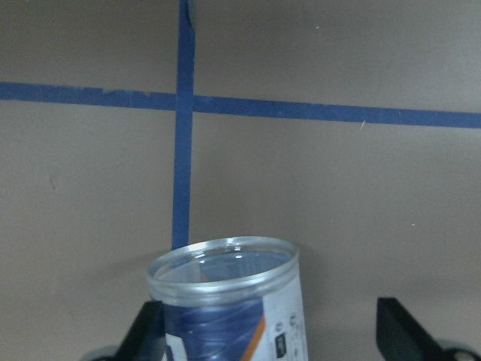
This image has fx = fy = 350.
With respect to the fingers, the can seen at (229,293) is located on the left.
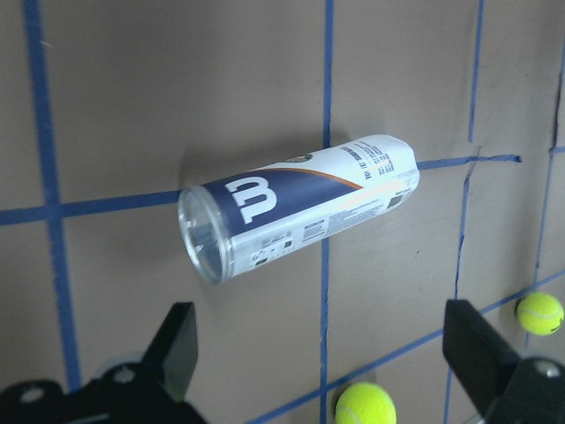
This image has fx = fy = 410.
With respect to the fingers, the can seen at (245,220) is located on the left.
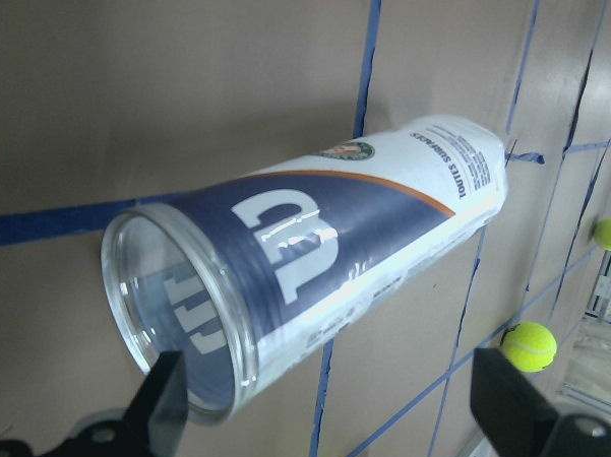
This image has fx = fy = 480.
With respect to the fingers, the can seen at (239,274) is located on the left.
